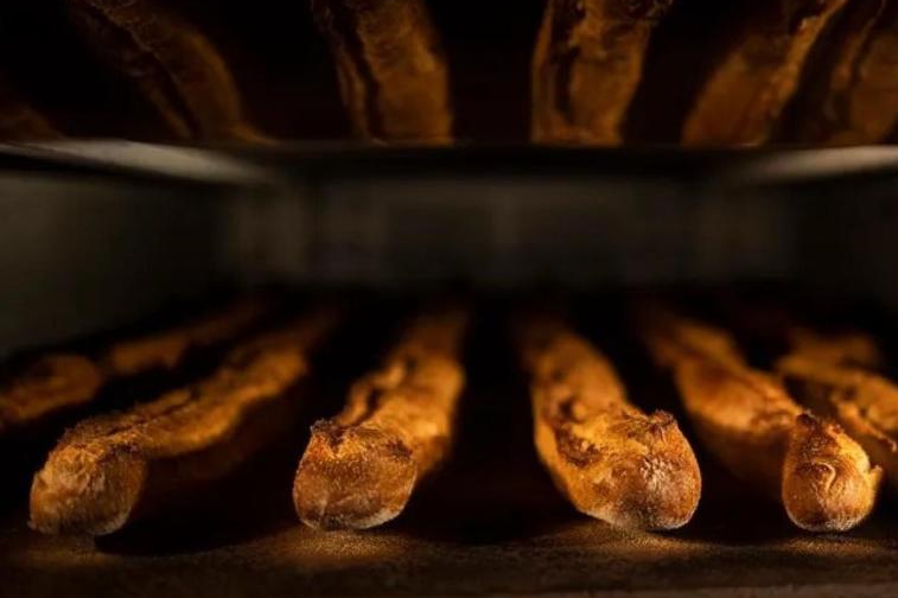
So how far away from us is the surface at column 83, row 519 in this picture?
729 mm
How much is the distance from the surface at column 677, row 69 to the baked bread loaf at column 172, row 438?
357 mm
Depth to the surface at column 677, row 69, please.
813 mm
How far away does the baked bread loaf at column 172, row 438 sit from the point where this was shot?
804 mm
Please determine how far apart the surface at column 83, row 519 and the surface at column 337, row 528 are.
129 mm
Is the surface at column 337, row 528 in excess of 440 mm from the lens? Write 1 for yes and 0 for no.
1
Depth estimate for the surface at column 132, row 469, please.
754 mm
